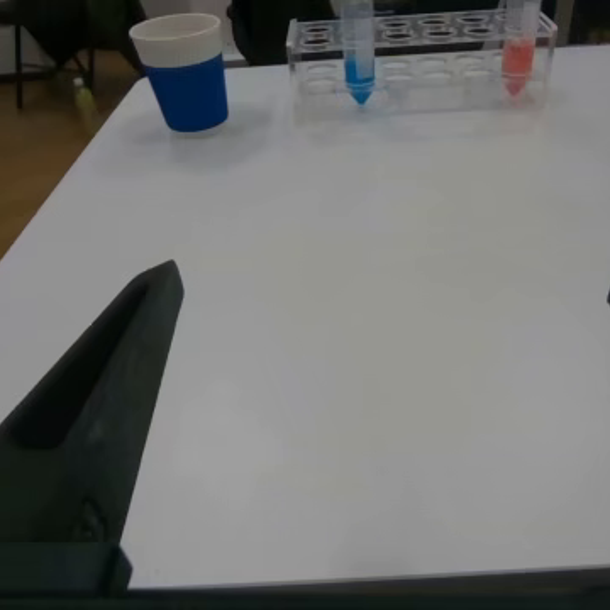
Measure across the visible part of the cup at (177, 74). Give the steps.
Physical span ~ 6.3 cm
Opposite edges: (149, 77), (223, 70)
Span in pixels = sqrt((223 - 149)**2 + (77 - 70)**2) = 74 px
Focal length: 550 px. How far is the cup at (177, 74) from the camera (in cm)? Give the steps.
Depth = focal length * physical span / span in pixels = 550 * 6.3 / 74 = 46.8 cm
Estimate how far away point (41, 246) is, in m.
0.39
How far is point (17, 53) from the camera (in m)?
2.45
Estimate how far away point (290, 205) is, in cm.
41.1
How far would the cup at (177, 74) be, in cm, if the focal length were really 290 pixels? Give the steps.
Depth = focal length * physical span / span in pixels = 290 * 6.3 / 74 = 24.7 cm
